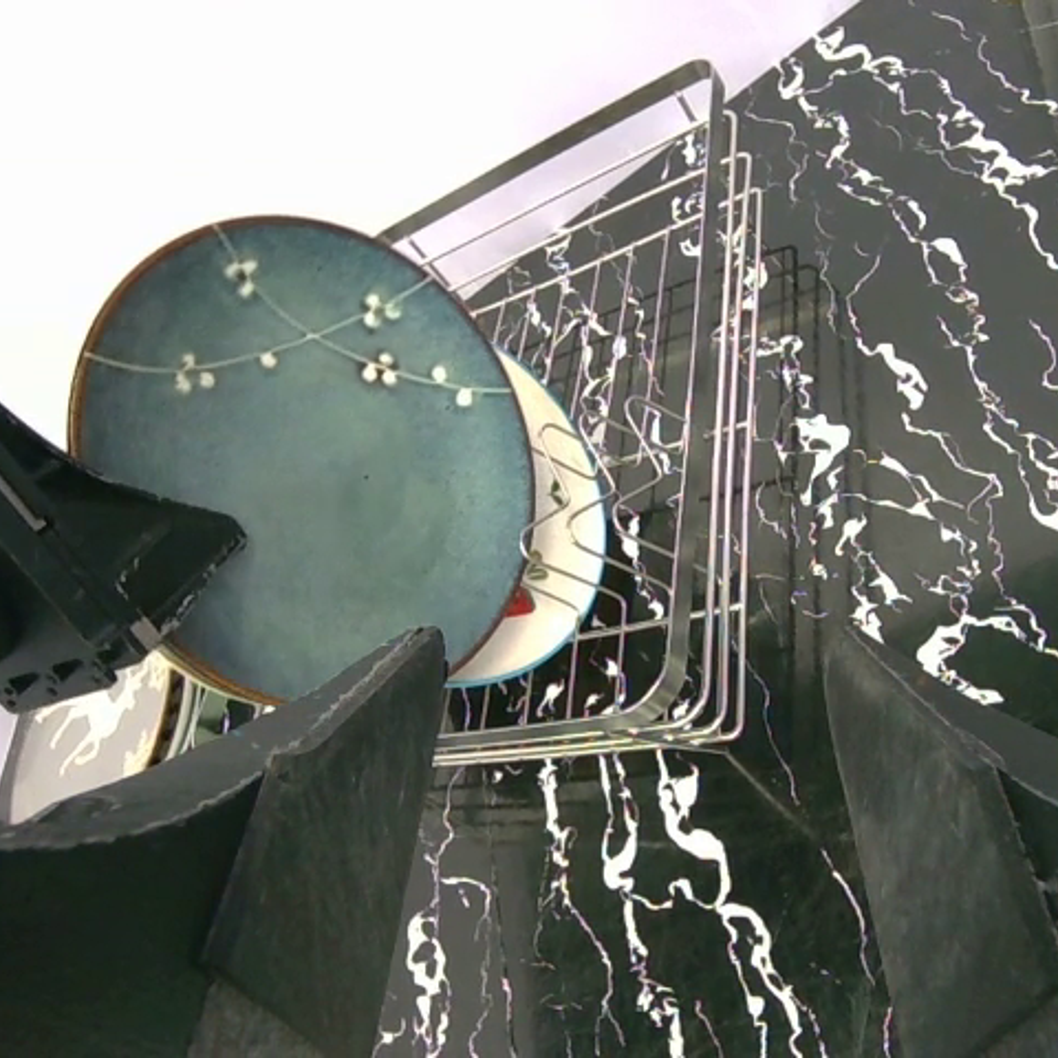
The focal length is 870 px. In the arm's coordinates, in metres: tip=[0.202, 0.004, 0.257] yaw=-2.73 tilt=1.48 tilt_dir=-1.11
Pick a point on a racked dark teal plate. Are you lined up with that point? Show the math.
Racked dark teal plate: at (276, 375)
Going straight down, the gripper lands at: (1005, 899)
Error right in the picture ≈ -0.194 m
Error up in the picture ≈ 0.193 m
Picture right, in the arm's axes = (cos(yaw), sin(yaw)) = (cos(-2.73), sin(-2.73)) = (-0.916, -0.400)
Picture up, in the arm's axes = (-sin(yaw), cos(yaw)) = (0.400, -0.916)
Move = error right × picture right + error up × picture up = -0.194 × (-0.916, -0.400) + 0.193 × (0.400, -0.916) = (0.255, -0.099) m
Goal = tip + move = (0.202, 0.004) + (0.255, -0.099) = (0.457, -0.095) m
Length of the move = √(0.255² + (-0.099)²) = 0.274 m
Lined up (within 0.02 m)? 0.274 ≥ 0.02, so no
